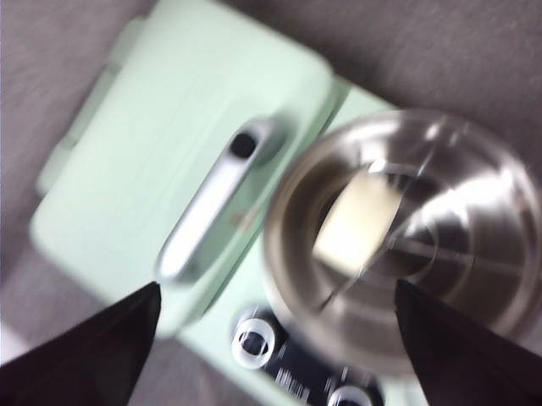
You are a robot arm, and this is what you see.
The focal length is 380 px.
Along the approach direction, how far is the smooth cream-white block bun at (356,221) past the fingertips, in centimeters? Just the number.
10.7
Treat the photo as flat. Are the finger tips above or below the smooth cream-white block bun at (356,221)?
below
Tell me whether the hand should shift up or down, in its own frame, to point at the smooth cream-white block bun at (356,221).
down
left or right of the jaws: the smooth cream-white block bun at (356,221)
right
